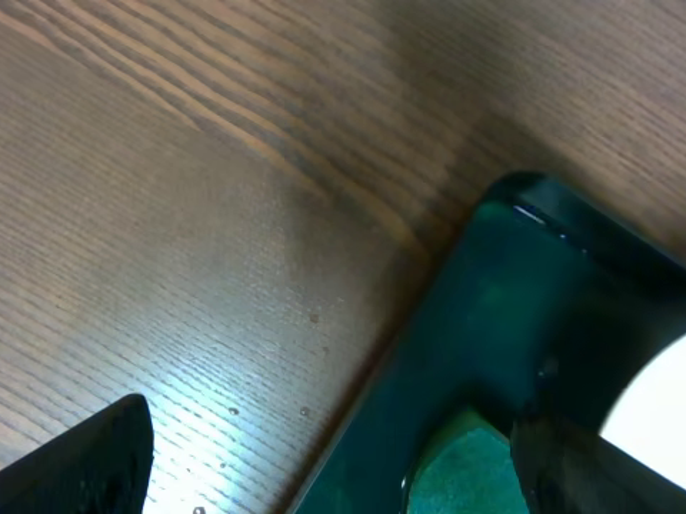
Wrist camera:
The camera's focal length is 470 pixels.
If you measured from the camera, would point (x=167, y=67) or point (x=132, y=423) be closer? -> point (x=132, y=423)
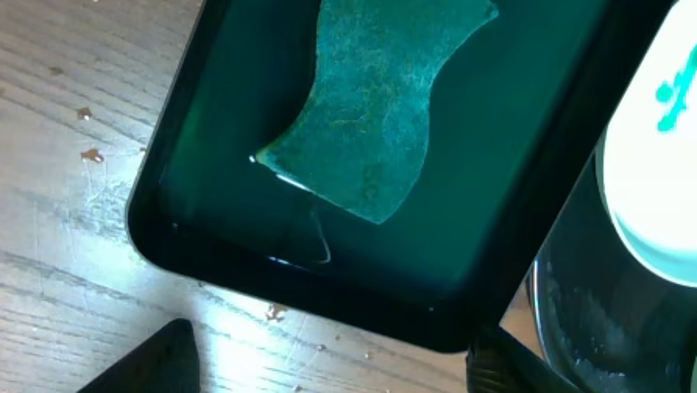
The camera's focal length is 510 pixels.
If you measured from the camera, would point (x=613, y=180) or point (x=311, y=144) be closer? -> point (x=311, y=144)
